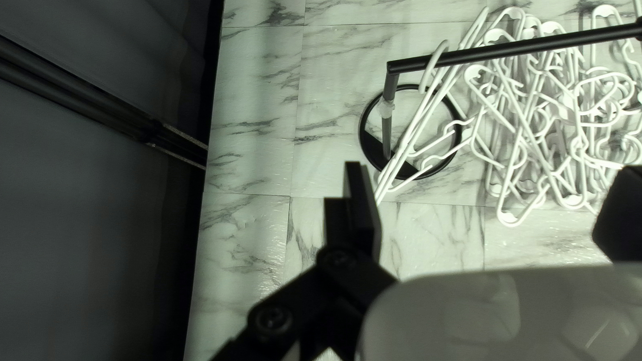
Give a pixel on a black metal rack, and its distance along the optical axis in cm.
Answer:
(524, 48), 31.9 cm

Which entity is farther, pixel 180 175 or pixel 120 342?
pixel 180 175

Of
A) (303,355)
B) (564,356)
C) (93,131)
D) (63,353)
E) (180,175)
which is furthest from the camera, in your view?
(180,175)

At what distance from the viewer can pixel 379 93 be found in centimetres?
71.0

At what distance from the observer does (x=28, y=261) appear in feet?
1.671

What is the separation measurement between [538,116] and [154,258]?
692mm

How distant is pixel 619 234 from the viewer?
14.4 centimetres

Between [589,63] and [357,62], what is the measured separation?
35.6 cm

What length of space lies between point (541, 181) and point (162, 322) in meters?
0.699

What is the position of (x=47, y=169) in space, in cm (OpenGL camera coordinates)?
(-35.8, 1.4, -54.1)

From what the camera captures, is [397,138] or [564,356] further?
[397,138]

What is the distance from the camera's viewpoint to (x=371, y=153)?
687mm

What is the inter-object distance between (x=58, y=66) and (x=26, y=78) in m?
0.054

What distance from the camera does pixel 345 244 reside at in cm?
11.3

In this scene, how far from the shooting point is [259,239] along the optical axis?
69.6 cm

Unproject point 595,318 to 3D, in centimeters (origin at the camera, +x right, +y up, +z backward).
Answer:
(4.8, -2.4, -7.4)

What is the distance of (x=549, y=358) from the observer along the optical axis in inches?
2.67

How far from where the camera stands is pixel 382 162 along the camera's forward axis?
681 mm
